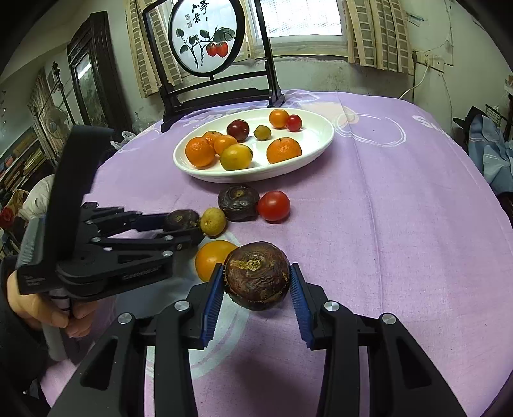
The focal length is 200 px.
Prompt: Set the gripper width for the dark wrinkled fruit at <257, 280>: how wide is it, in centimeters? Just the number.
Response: 3.6

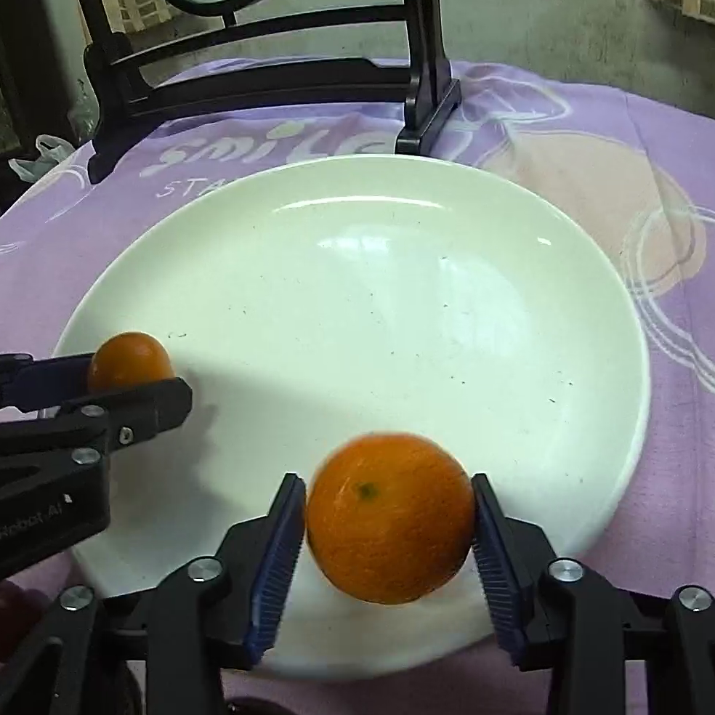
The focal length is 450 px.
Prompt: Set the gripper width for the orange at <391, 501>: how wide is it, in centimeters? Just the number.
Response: 4.1

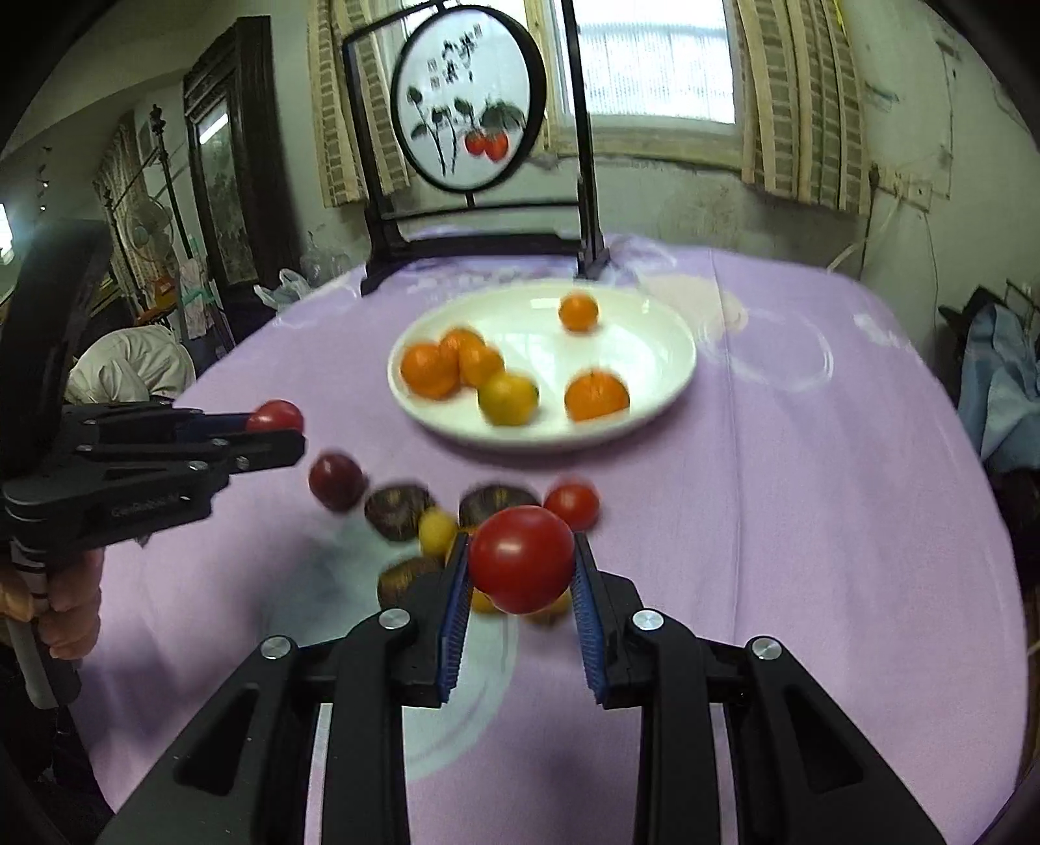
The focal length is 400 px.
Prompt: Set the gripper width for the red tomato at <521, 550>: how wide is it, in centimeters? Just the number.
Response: 2.8

